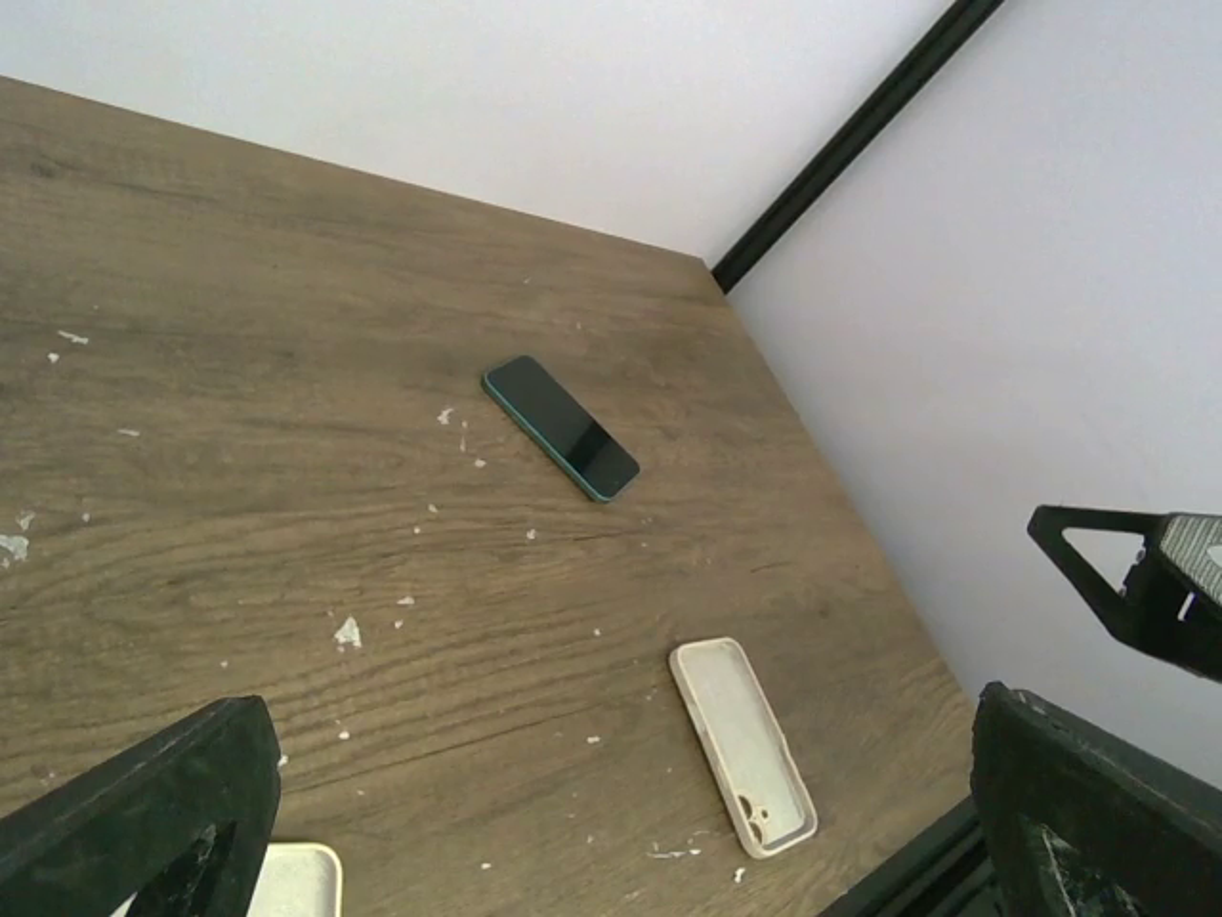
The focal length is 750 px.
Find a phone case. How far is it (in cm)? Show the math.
Pixel: (774, 816)
Opposite edges: (703, 643), (786, 846)
Size in the image = sqrt((786 - 703)^2 + (846 - 643)^2) = 219 px
Physical size: about 15.1 cm
Depth = focal length * physical size / size in the image = 750 * 15.1 / 219 = 51.7 cm
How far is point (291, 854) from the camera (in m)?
0.344
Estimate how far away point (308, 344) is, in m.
0.532
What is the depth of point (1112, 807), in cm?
6.8
